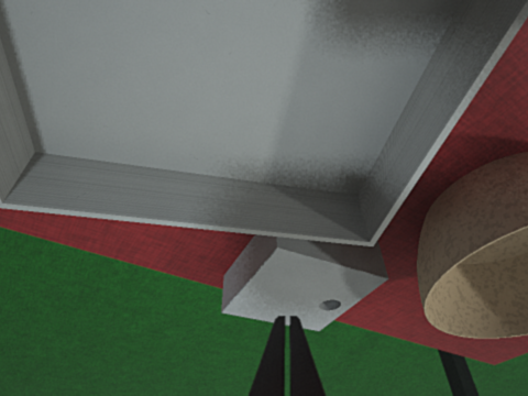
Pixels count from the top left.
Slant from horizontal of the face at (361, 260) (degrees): 90
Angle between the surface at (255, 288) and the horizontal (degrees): 0
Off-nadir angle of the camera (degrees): 46
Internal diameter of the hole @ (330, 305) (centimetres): 1.7
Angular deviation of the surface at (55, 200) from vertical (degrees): 0
